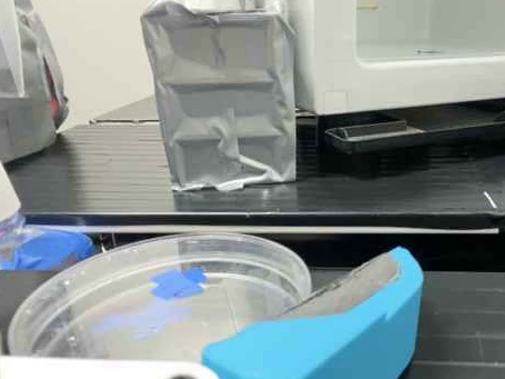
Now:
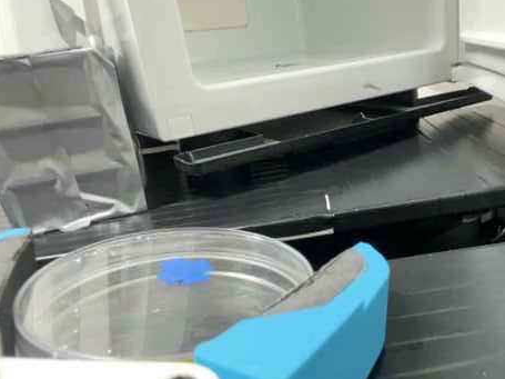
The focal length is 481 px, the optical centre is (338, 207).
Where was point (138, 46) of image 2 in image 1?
[313, 16]
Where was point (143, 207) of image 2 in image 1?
[292, 177]
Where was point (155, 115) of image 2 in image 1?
[315, 87]
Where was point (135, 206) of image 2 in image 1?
[286, 175]
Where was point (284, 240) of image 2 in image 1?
[443, 232]
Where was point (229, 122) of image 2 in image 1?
[379, 104]
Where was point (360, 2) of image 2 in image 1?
out of view
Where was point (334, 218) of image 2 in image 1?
[503, 218]
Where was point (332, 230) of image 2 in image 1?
[497, 230]
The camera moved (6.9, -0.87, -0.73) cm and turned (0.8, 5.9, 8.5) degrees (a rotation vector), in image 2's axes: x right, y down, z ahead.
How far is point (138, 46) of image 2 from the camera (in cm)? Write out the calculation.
Match in image 1: (313, 16)
Lens distortion: small
With the camera's turn undone = (313, 16) rotated by (-0.8, -5.9, -8.5) degrees = (235, 31)
Shift in x = 235 - 138 = 97 px
Pixels from centre = 235 - 338 = -103 px
Depth = (focal length × move right - pixels from centre × move ahead) / shift = (481 × 6.9 - (-103) × (-0.73)) / 97 = (3318.9 - 75.19) / 97 = 3243.71 / 97 = 33.4 cm
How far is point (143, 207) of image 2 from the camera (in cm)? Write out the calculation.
Match in image 1: (292, 177)
Lens distortion: small
With the camera's turn undone = (292, 177) rotated by (-0.8, -5.9, -8.5) degrees = (238, 194)
Shift in x = 238 - 143 = 95 px
Pixels from centre = 238 - 338 = -100 px
Depth = (focal length × move right - pixels from centre × move ahead) / shift = (481 × 6.9 - (-100) × (-0.73)) / 95 = (3318.9 - 73) / 95 = 3245.9 / 95 = 34.2 cm
